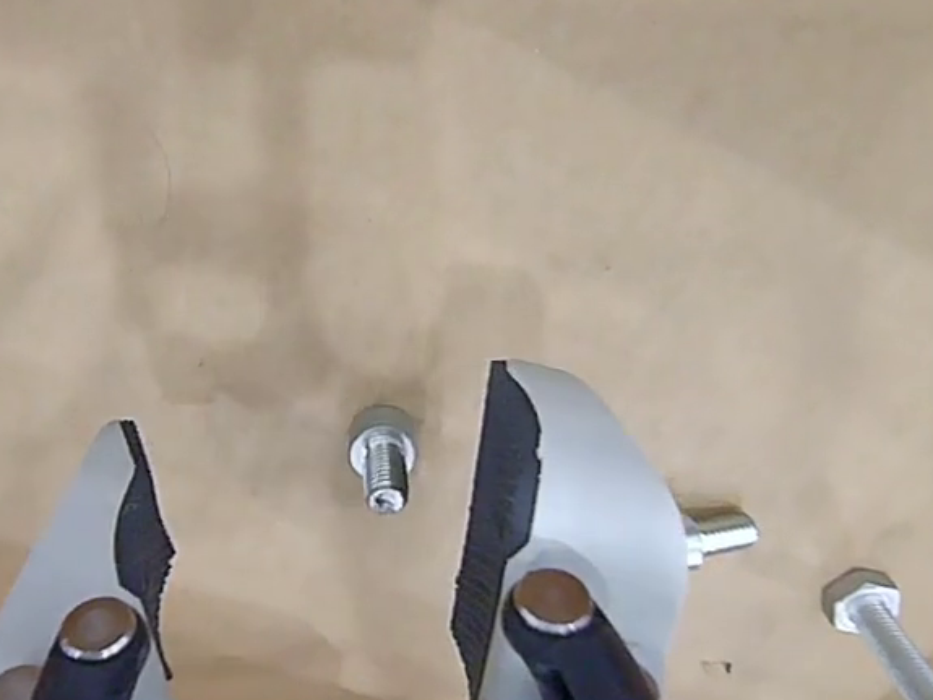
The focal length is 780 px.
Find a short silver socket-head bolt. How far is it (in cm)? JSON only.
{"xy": [382, 460], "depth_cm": 13.8}
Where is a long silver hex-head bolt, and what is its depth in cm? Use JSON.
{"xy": [902, 663], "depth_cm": 14.7}
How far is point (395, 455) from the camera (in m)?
0.139
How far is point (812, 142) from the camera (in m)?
0.117
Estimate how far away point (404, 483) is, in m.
0.139
